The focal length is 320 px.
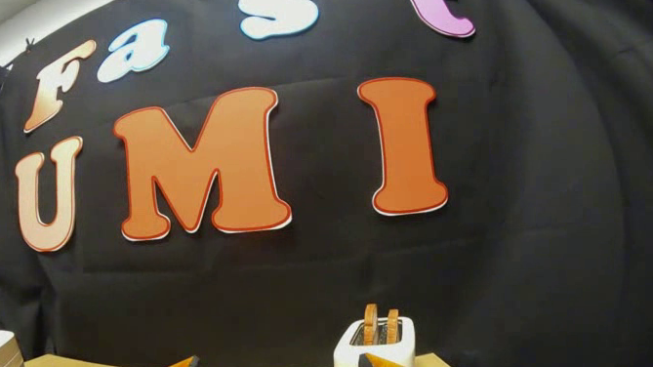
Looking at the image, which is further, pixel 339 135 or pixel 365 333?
pixel 339 135

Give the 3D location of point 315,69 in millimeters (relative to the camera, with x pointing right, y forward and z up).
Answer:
(-15, 654, 286)

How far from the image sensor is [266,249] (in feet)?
1.955

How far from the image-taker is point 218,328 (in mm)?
572

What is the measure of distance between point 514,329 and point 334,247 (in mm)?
482

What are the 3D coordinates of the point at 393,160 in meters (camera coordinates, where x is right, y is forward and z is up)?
(0.138, 0.628, 0.055)

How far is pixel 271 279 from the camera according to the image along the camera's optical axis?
0.590 m

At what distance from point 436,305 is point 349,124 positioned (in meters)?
0.472

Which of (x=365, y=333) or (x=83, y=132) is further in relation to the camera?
(x=83, y=132)

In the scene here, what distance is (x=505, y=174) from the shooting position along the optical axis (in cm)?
63.6

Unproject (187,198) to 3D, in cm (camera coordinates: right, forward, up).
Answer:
(-28.1, 59.2, -3.1)

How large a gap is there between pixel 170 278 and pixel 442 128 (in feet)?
2.268

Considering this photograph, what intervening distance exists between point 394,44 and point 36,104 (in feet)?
3.477

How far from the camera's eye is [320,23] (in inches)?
26.60

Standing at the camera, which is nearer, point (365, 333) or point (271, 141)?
point (365, 333)

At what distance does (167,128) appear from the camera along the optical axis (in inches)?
24.27

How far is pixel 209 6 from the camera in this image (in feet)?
2.267

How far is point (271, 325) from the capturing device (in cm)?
57.9

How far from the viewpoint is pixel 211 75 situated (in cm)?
64.8

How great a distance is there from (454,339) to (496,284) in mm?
173

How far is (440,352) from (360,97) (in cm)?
67.7
